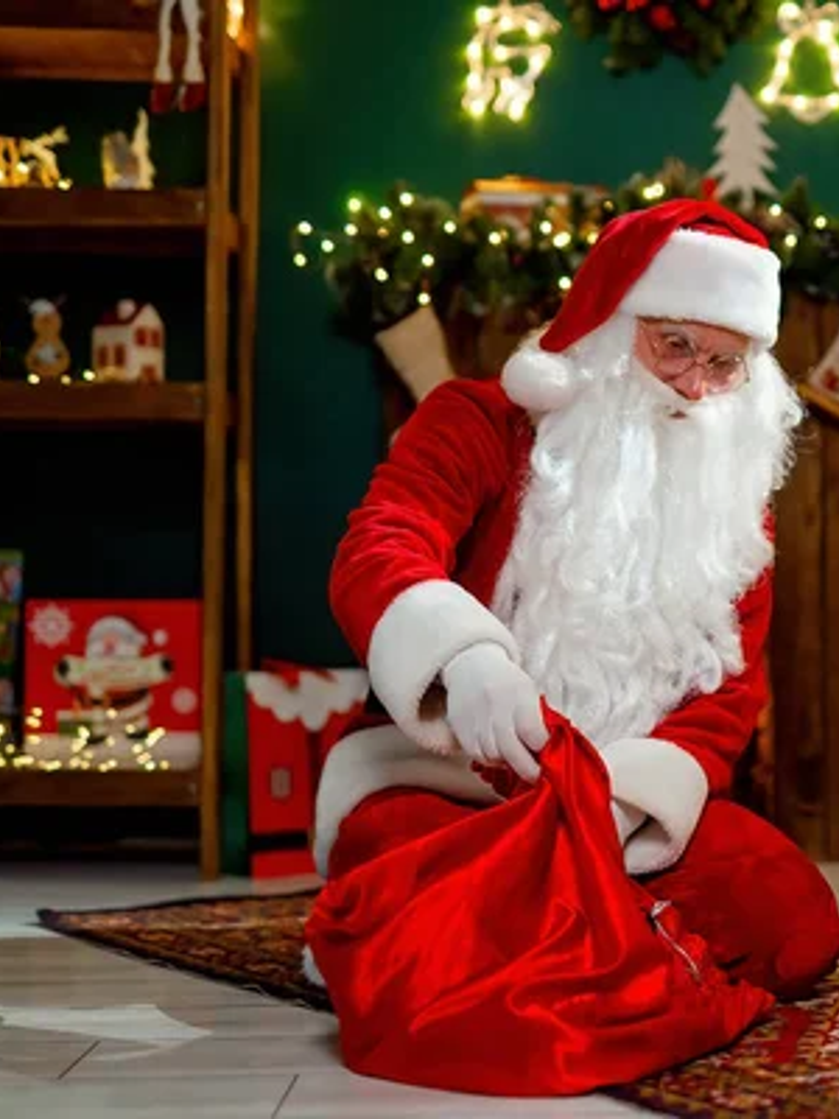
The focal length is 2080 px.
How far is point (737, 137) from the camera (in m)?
4.461
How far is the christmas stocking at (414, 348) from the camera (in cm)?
416.0
